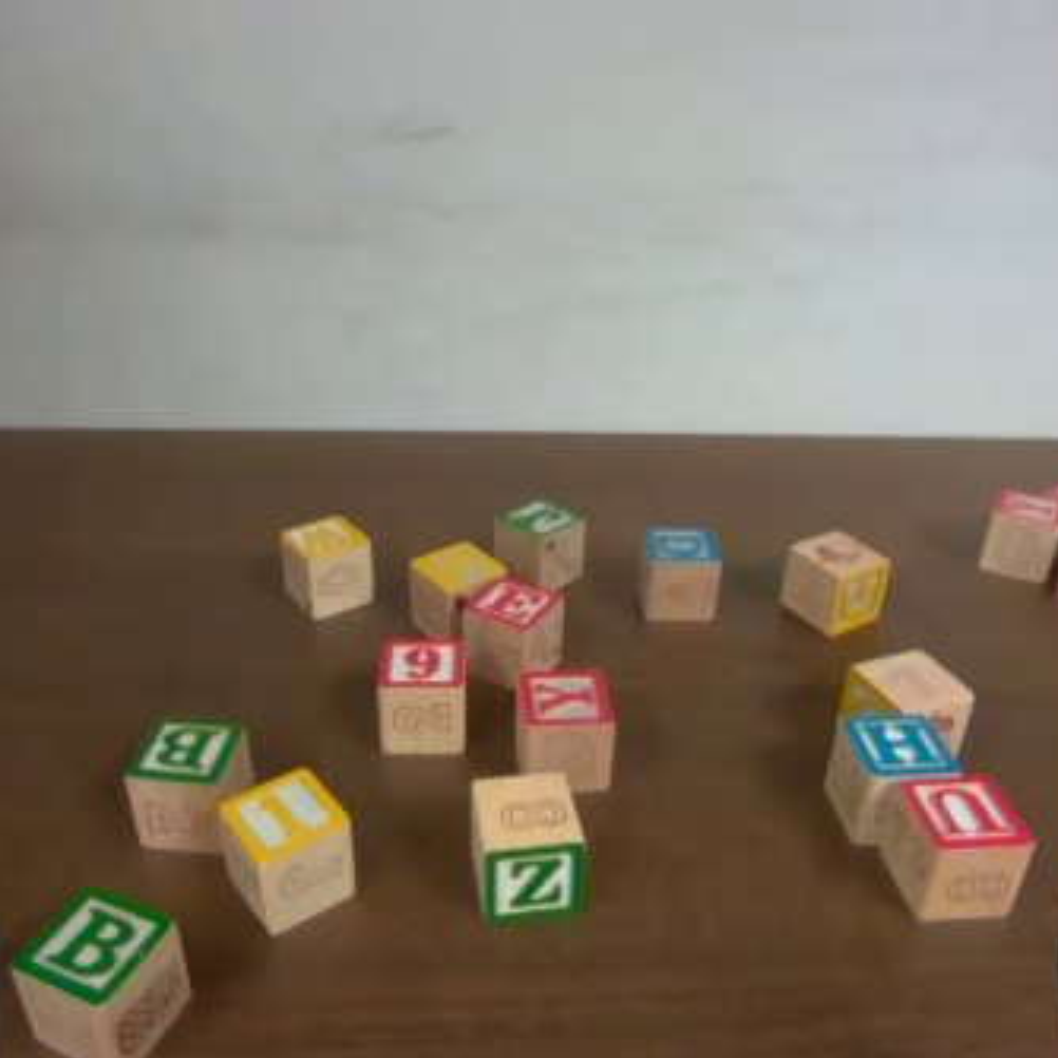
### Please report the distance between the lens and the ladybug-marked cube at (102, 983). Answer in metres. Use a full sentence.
The ladybug-marked cube at (102, 983) lies at roughly 0.251 m from the camera.

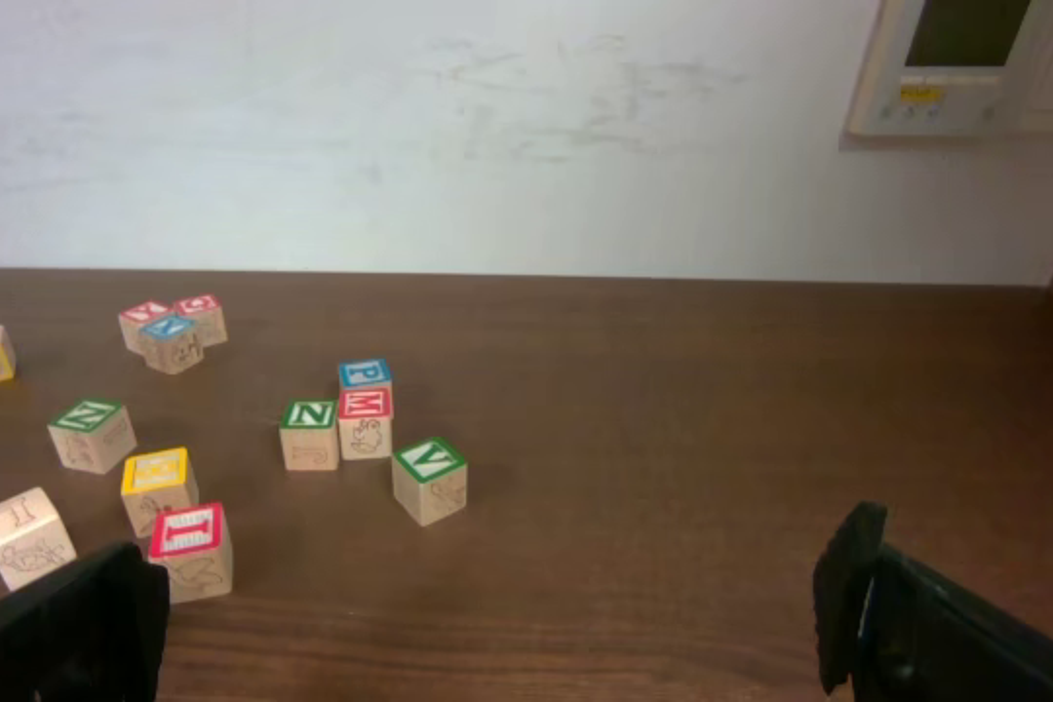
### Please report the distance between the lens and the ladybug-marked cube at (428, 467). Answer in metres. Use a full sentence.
The ladybug-marked cube at (428, 467) lies at roughly 0.329 m from the camera.

